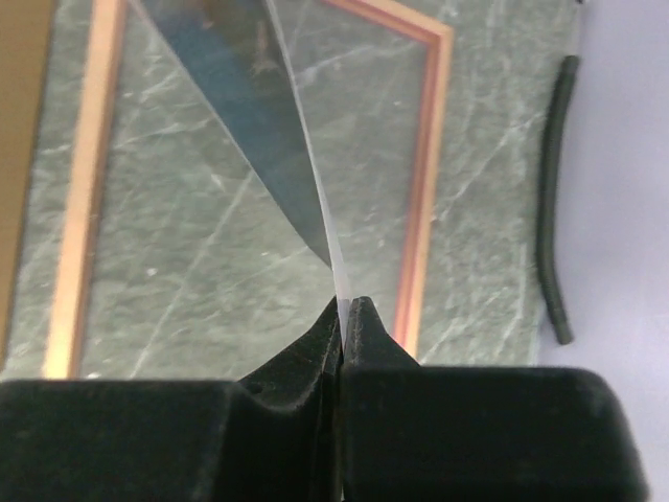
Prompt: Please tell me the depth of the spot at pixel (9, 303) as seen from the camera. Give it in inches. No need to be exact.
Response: 14

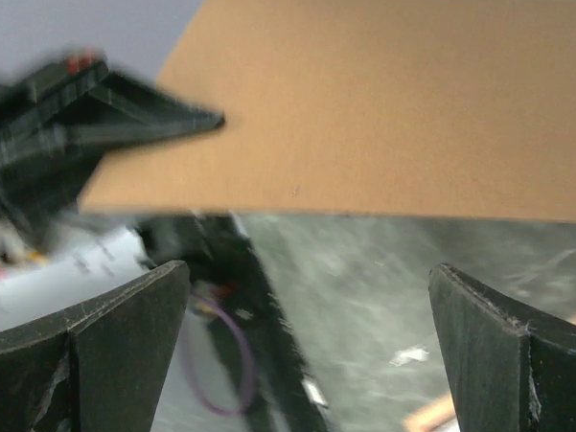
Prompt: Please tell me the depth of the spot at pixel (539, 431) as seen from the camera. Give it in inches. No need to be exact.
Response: 3

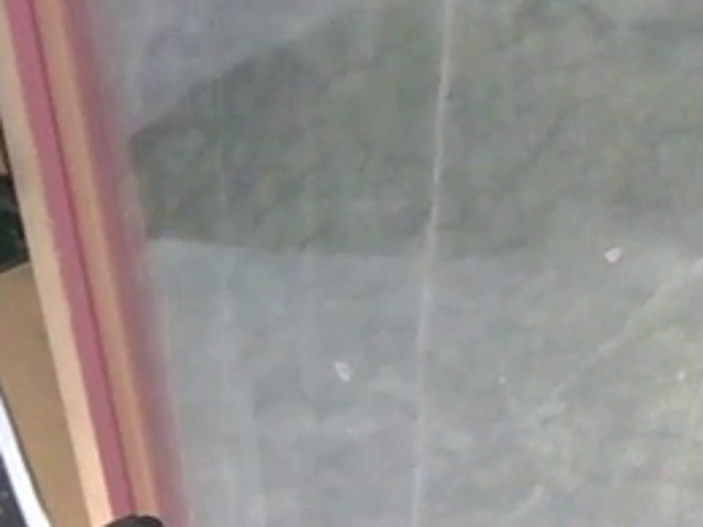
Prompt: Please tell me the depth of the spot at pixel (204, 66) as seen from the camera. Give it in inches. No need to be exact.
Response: 13

